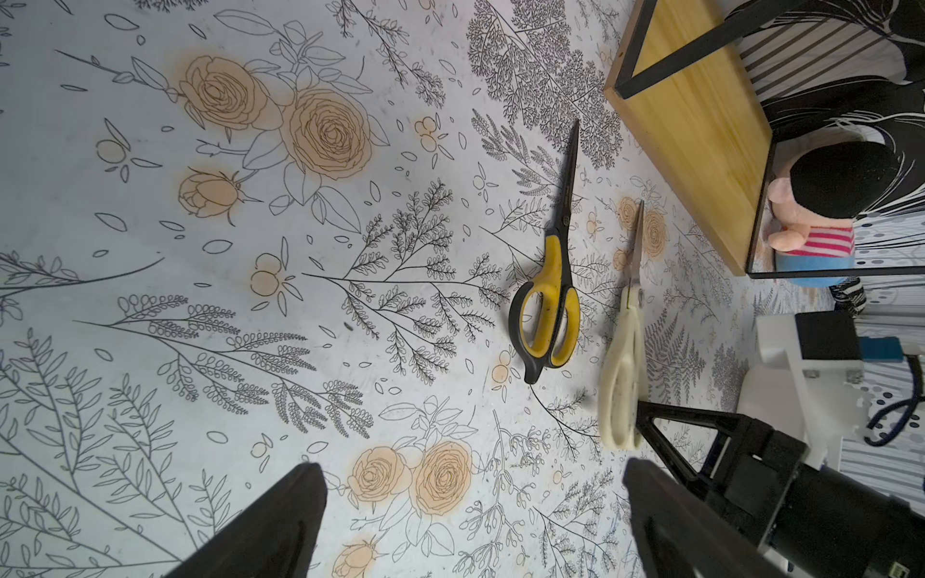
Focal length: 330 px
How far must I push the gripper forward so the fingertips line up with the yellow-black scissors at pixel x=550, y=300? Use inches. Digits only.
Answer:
5.0
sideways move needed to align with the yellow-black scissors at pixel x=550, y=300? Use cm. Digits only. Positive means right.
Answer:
5.5
